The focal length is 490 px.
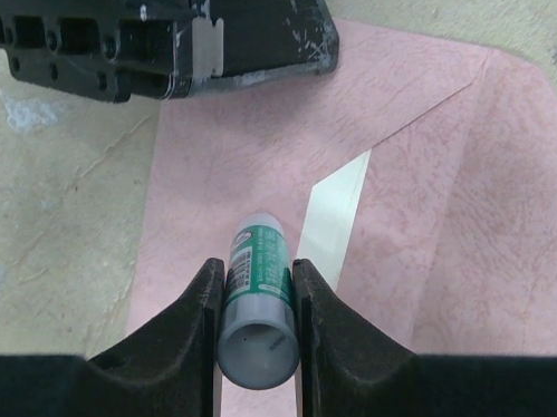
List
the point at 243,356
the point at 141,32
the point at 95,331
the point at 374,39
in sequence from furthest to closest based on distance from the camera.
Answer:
1. the point at 95,331
2. the point at 374,39
3. the point at 243,356
4. the point at 141,32

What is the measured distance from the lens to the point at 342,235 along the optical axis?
184 millimetres

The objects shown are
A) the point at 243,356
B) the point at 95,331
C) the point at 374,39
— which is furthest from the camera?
the point at 95,331

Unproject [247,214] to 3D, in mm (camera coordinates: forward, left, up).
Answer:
(183, 12, -2)

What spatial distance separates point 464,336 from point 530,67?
0.103 meters

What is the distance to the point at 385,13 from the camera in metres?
0.170

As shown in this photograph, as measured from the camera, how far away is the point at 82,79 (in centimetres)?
9.6

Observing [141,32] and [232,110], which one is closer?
[141,32]

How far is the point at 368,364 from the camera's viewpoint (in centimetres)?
8.2

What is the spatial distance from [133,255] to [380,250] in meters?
0.095

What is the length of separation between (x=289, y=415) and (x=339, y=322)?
109mm

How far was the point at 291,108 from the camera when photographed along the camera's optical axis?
0.577 feet

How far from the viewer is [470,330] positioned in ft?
0.625

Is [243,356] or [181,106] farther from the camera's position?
[181,106]

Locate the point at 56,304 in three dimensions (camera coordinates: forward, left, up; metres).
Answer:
(0.192, 0.090, -0.039)

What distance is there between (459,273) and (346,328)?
0.328 ft

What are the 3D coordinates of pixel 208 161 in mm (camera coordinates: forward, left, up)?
(179, 26, 17)

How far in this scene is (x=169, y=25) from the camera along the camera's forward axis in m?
0.075

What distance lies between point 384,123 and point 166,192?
0.276ft

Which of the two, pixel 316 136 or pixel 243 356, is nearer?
pixel 243 356

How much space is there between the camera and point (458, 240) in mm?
184

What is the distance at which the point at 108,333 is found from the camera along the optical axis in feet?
0.634

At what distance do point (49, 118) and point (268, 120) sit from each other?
8.2cm
